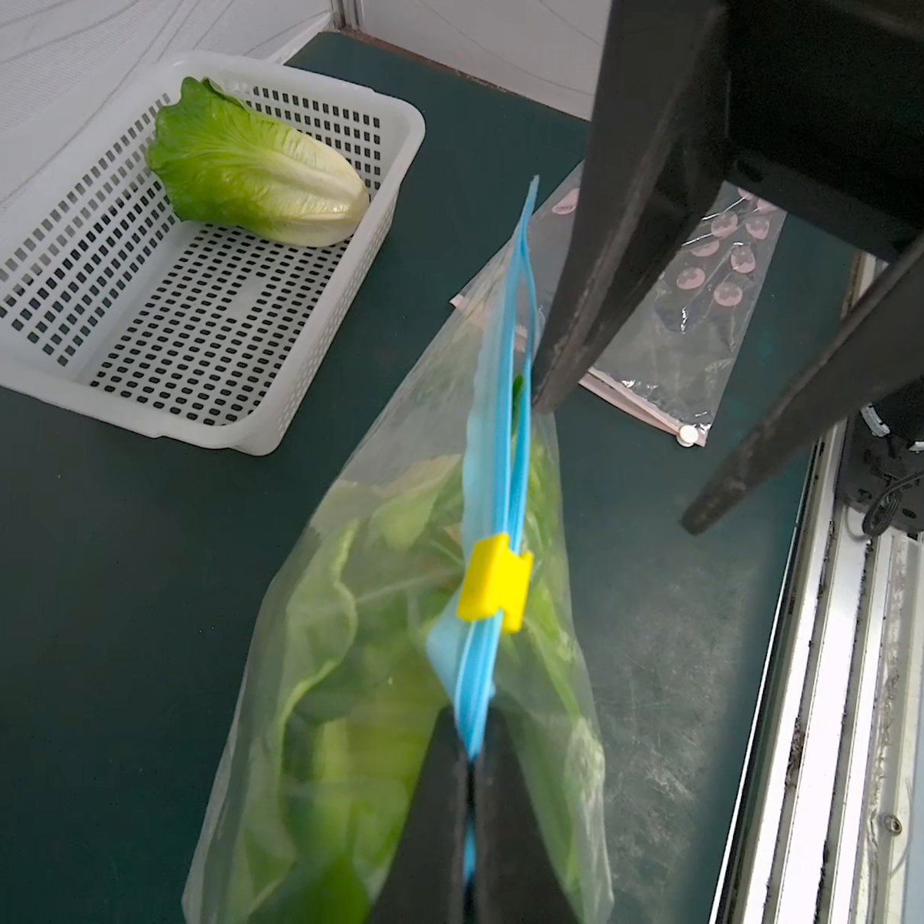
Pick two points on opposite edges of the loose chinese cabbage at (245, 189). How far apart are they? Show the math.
Actual size ≈ 10.1 cm
Opposite edges: (225, 226), (284, 122)
Size in the image = √((284 − 225)² + (226 − 122)²) = 120 px
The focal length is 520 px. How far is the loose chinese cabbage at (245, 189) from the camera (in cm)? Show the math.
Depth = focal length × actual size / size in the image = 520 × 10.1 / 120 = 43.8 cm
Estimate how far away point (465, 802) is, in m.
0.073
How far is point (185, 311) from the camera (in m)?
0.481
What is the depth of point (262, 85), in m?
0.495
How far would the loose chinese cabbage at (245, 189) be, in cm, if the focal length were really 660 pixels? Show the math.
Depth = focal length × actual size / size in the image = 660 × 10.1 / 120 = 55.5 cm
